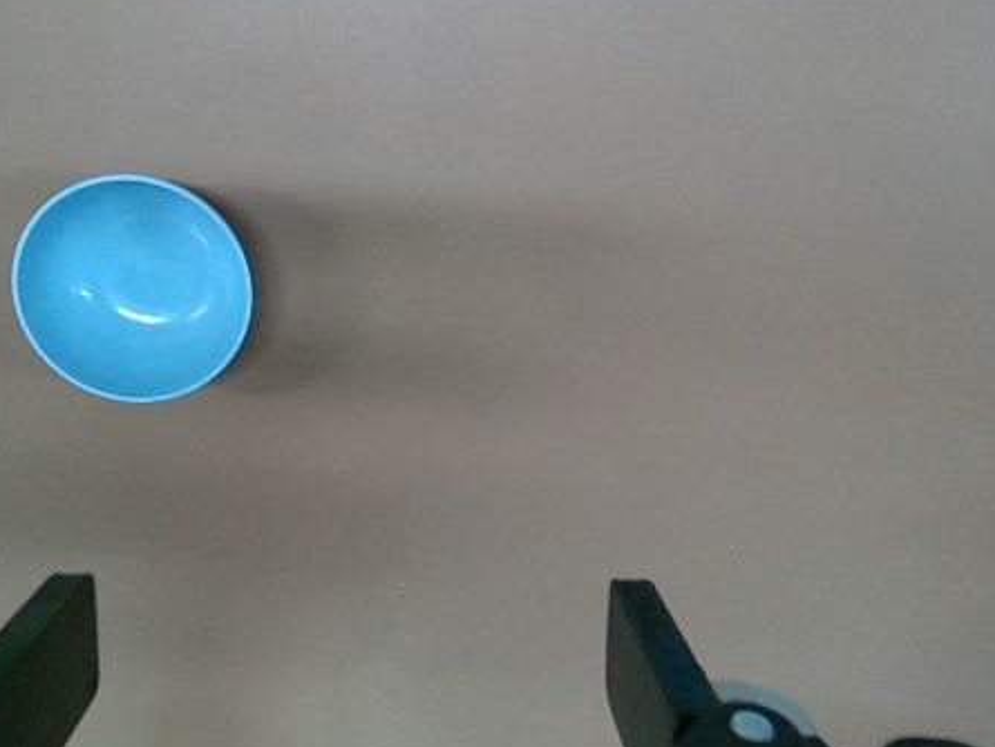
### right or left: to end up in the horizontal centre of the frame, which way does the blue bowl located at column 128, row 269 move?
right

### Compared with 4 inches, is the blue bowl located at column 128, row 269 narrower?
no

